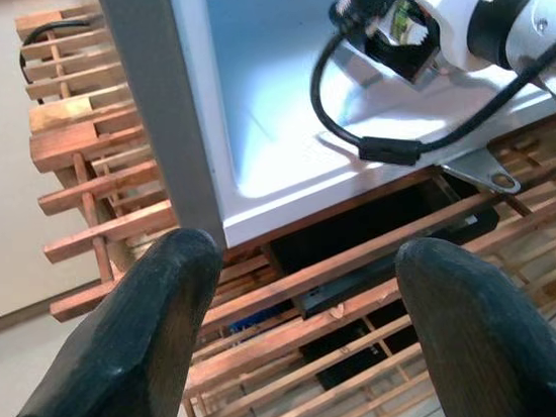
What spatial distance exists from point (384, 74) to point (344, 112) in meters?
0.05

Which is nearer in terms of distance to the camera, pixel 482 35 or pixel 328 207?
pixel 482 35

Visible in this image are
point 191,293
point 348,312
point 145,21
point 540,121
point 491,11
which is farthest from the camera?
point 540,121

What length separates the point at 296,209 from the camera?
243 mm

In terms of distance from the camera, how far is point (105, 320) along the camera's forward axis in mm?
63

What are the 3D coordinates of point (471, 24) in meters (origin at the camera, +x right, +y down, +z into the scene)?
(0.090, -0.086, 0.192)

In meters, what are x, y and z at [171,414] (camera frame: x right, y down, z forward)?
(-0.020, 0.038, 0.074)

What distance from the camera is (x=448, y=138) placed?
0.24 meters

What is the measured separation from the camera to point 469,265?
0.257 feet

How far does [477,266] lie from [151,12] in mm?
124

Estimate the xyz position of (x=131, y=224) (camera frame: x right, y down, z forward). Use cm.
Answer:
(-9.7, 1.1, 27.0)

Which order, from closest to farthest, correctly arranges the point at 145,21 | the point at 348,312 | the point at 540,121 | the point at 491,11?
the point at 145,21 < the point at 491,11 < the point at 348,312 < the point at 540,121

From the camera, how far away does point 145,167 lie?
29.3cm

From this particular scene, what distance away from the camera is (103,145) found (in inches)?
12.50

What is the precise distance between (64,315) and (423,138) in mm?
234

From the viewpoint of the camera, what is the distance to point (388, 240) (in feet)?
0.83

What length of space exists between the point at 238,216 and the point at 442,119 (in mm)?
143

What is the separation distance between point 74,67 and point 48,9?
11.5 cm

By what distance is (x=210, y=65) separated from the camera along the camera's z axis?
6.34 inches

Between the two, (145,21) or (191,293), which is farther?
(145,21)

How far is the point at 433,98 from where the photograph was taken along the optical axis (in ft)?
0.90

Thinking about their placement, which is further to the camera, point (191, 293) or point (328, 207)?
point (328, 207)

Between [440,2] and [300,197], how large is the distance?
11.7cm
